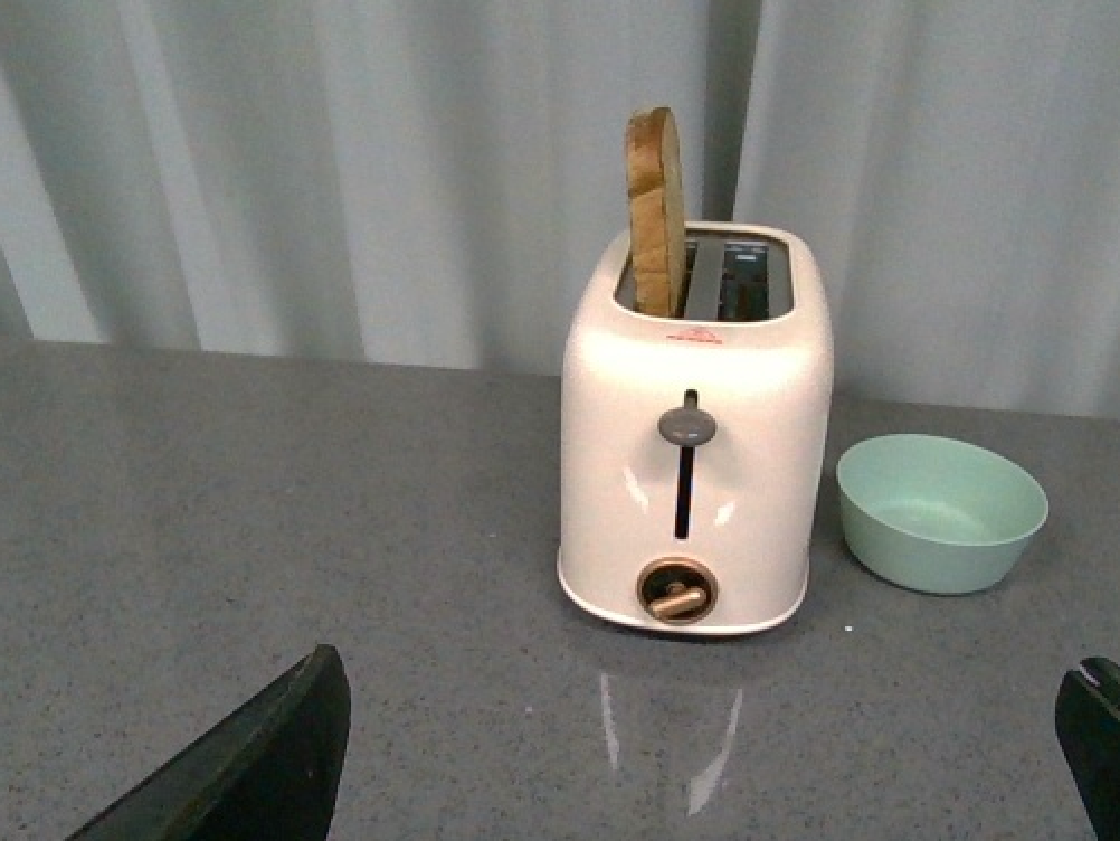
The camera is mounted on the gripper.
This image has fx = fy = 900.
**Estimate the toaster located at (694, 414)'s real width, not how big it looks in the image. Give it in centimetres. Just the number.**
12.0

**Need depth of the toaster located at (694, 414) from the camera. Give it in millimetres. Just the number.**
369

